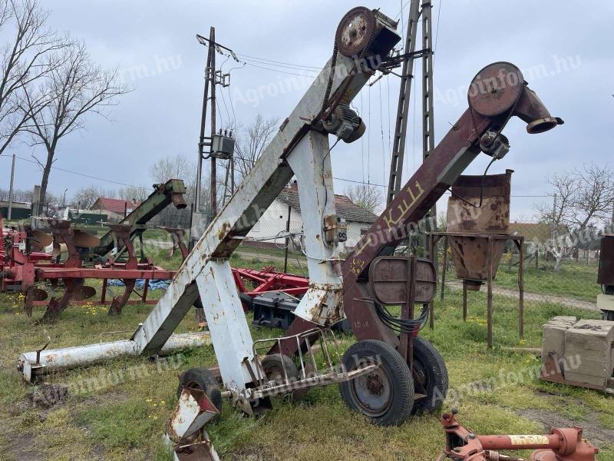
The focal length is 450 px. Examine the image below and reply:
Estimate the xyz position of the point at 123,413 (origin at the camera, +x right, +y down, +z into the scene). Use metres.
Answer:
(-1.56, 1.55, 3.80)

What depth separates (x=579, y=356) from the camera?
5.08 m

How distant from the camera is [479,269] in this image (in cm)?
652

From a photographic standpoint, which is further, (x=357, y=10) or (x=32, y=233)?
(x=32, y=233)

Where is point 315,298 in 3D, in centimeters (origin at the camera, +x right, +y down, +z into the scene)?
(7, 51, 337)

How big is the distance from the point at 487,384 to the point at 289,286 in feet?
14.7

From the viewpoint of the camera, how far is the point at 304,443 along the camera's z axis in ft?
11.1

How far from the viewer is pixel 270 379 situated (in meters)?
3.77

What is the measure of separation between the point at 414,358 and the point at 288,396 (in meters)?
1.21

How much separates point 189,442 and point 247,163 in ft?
91.1

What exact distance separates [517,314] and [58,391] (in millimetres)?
8076

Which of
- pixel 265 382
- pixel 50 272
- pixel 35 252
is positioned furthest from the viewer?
pixel 35 252

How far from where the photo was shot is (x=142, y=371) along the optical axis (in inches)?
192

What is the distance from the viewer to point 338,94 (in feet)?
10.5

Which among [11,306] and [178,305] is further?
[11,306]

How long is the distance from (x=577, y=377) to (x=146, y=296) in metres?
7.31

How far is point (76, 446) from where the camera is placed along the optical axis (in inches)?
130

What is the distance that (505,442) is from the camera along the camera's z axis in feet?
7.50

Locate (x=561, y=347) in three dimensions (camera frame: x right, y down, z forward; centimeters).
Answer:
(296, 136, 521)

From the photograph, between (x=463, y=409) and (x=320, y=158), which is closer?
(x=320, y=158)

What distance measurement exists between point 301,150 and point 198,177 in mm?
10723

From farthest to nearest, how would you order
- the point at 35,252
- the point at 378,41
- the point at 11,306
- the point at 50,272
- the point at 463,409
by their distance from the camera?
the point at 35,252 → the point at 11,306 → the point at 50,272 → the point at 463,409 → the point at 378,41

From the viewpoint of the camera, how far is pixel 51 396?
4.13 m
